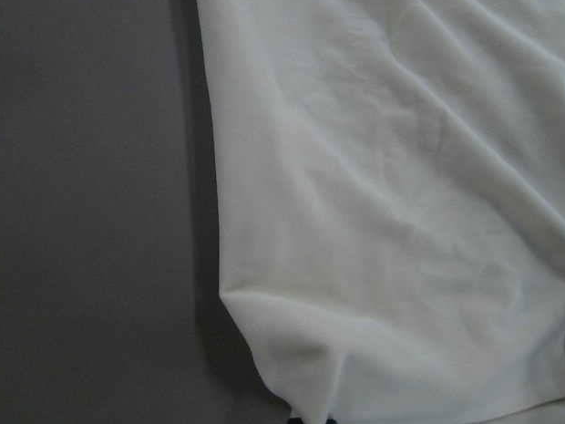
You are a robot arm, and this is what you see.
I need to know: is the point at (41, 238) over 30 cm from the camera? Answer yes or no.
no

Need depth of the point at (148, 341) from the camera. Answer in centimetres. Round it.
17

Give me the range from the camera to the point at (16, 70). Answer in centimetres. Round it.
16

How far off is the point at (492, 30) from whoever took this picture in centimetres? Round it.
22

